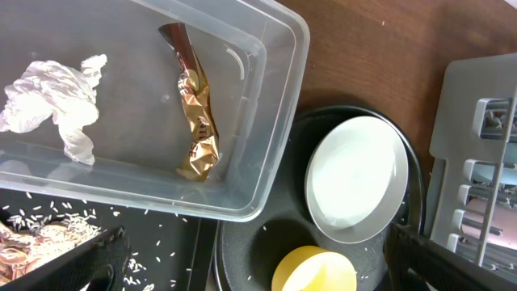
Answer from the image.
Question: Which one is less far from the gripper tips: the gold-brown wrapper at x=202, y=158 or the pale round plate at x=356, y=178?
Answer: the gold-brown wrapper

Question: My hand camera: how far up or down to the white tissue at x=52, y=91 from my aim?
Answer: Estimate: 19 mm up.

Question: With respect to the gripper, is the white tissue at x=52, y=91 located on the left or on the right?
Answer: Left, I think.

Question: please estimate depth for the white tissue at x=52, y=91
Answer: 210 mm.

